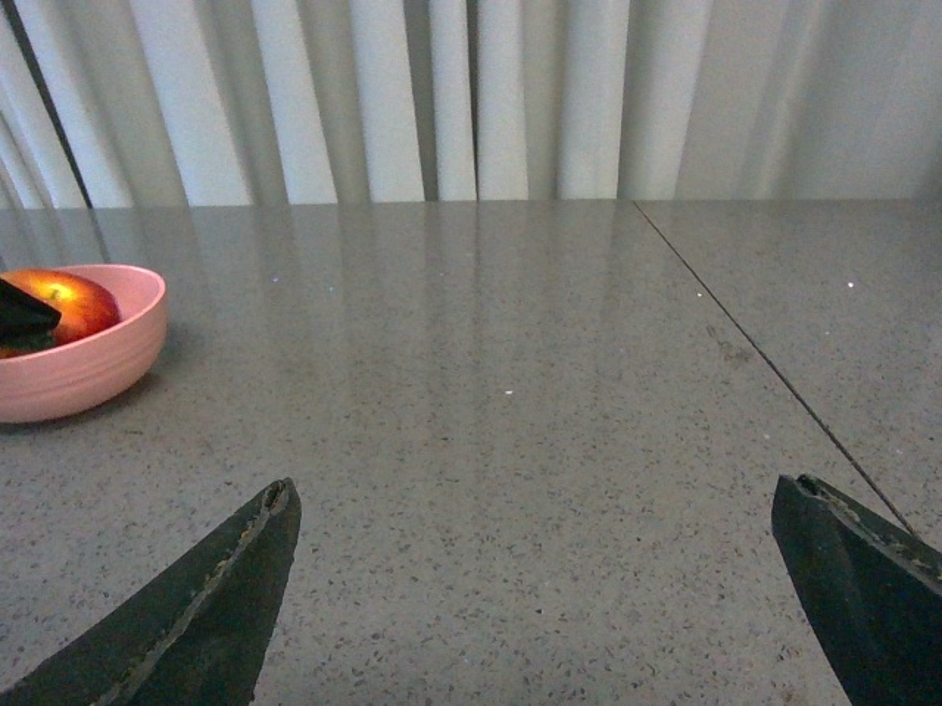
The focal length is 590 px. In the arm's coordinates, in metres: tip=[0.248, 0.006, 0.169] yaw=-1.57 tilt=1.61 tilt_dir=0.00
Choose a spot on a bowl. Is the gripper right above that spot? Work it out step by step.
Bowl: at (53, 383)
Going straight down, the gripper lands: below the image
Gap right in the image ≈ -0.224 m
Gap up in the image ≈ 0.178 m
Image right, in the arm's axes = (cos(yaw), sin(yaw)) = (cos(-1.57), sin(-1.57)) = (0.001, -1.000)
Image up, in the arm's axes = (-sin(yaw), cos(yaw)) = (1.000, 0.001)
Move = gap right × image right + gap up × image up = -0.224 × (0.001, -1.000) + 0.178 × (1.000, 0.001) = (0.178, 0.224) m
Goal = tip + move = (0.248, 0.006) + (0.178, 0.224) = (0.426, 0.230) m
Distance to move = √(0.178² + 0.224²) = 0.286 m
Lined up (within 0.02 m)? 0.286 ≥ 0.02, so no
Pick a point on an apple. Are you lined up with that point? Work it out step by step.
Apple: at (86, 305)
Going straight down, the gripper lands: below the image
Gap right in the image ≈ -0.235 m
Gap up in the image ≈ 0.236 m
Image right, in the arm's axes = (cos(yaw), sin(yaw)) = (cos(-1.57), sin(-1.57)) = (0.001, -1.000)
Image up, in the arm's axes = (-sin(yaw), cos(yaw)) = (1.000, 0.001)
Move = gap right × image right + gap up × image up = -0.235 × (0.001, -1.000) + 0.236 × (1.000, 0.001) = (0.236, 0.235) m
Goal = tip + move = (0.248, 0.006) + (0.236, 0.235) = (0.484, 0.241) m
Distance to move = √(0.236² + 0.235²) = 0.333 m
Lined up (within 0.02 m)? 0.333 ≥ 0.02, so no
